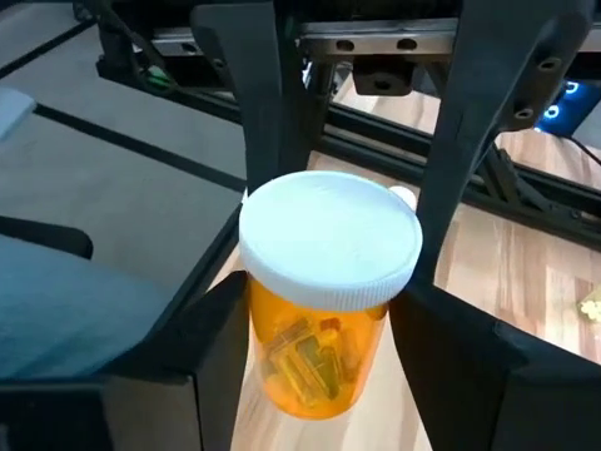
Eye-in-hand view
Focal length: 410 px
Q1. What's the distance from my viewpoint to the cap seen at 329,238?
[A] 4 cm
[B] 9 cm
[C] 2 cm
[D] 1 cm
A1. [B] 9 cm

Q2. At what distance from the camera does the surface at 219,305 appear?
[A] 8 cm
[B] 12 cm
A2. [A] 8 cm

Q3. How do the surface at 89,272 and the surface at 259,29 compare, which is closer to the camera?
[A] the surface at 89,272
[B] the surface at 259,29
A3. [B] the surface at 259,29

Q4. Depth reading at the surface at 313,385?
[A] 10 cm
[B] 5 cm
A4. [A] 10 cm

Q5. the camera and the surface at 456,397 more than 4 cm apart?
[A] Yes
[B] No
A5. [A] Yes

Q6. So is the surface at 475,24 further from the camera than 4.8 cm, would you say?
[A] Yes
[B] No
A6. [A] Yes

